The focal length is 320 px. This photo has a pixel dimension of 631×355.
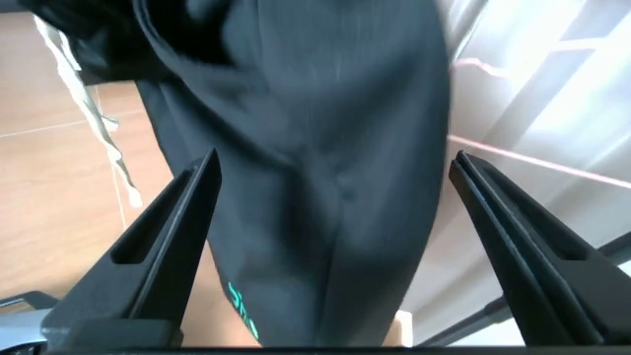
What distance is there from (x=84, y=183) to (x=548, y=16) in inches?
59.44

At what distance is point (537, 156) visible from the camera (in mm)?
565

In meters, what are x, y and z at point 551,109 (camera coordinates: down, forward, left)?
(-0.112, 0.514, -0.390)

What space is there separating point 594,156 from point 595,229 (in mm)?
135

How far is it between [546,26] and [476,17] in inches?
4.67

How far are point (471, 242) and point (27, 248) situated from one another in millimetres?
1408

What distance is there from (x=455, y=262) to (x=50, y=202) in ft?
4.677

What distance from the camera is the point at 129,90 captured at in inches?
63.47

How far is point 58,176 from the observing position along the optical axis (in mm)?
1249

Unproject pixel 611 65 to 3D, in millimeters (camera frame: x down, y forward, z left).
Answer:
(-153, 425, -404)

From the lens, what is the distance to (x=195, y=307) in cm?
105.6

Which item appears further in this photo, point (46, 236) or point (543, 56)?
point (46, 236)

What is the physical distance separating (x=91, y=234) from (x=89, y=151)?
409 mm

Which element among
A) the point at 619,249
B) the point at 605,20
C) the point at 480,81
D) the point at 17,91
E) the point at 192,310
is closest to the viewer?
the point at 619,249

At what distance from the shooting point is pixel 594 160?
49.0 centimetres

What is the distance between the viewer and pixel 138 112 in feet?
5.014

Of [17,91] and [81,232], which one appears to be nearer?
[81,232]

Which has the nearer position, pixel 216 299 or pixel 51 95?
pixel 216 299

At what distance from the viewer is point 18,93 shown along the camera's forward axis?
148.6 cm

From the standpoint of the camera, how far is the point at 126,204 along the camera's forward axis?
1.220 metres

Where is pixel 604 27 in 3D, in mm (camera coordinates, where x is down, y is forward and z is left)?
(-200, 414, -385)

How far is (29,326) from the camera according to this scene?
29.48 inches

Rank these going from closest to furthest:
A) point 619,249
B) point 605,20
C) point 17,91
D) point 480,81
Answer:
point 619,249 < point 605,20 < point 480,81 < point 17,91
